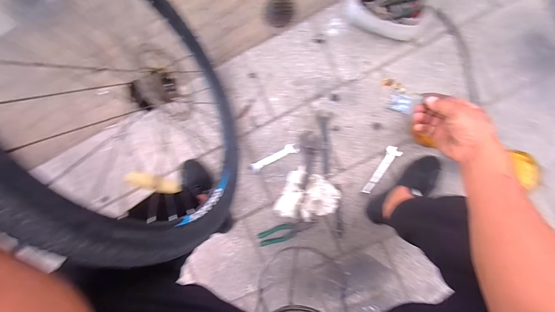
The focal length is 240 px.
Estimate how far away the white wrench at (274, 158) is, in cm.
80.1
